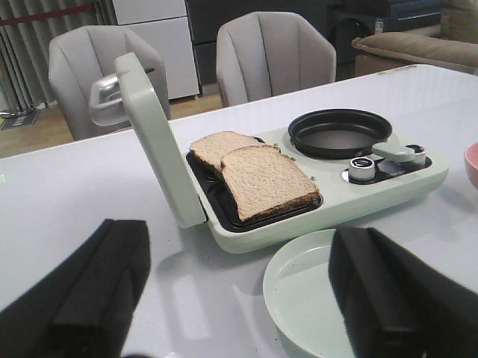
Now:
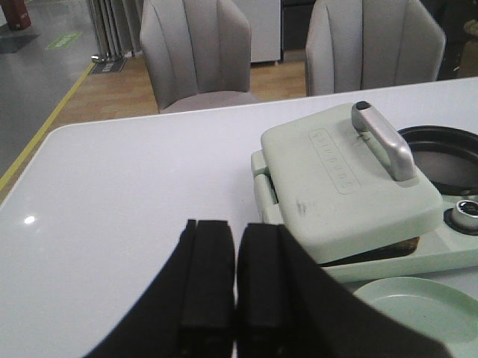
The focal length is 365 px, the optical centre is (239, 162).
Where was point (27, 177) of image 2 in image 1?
out of view
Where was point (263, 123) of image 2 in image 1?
[182, 135]
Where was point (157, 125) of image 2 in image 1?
[75, 152]
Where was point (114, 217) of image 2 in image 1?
[34, 241]
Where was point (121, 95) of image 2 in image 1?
[37, 147]
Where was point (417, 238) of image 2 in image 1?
[321, 193]
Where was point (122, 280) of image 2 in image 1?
hidden
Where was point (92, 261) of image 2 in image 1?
[14, 284]
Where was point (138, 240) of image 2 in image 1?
[63, 256]
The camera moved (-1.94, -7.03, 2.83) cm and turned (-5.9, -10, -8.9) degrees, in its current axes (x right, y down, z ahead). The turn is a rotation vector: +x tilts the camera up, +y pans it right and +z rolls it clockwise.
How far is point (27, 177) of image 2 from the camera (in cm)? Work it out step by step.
Match in image 1: out of view, so can't triangulate
Estimated depth ~ 70.1 cm
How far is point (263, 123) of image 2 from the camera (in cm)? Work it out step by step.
Match in image 1: (182, 135)
Lens distortion: small
With the camera's turn undone = (182, 135) rotated by (5.9, 10, 8.9) degrees = (253, 94)
Shift in y = 94 - 123 = -29 px
Pixels from centre = 94 - 162 = -68 px
Depth = (focal length * move down - pixels from centre * move ahead) / shift = (365 * (-7.03) - (-68) * 2.83) / (-29) = (-2565.95 - (-192.44)) / (-29) = -2373.51 / (-29) = 81.8 cm
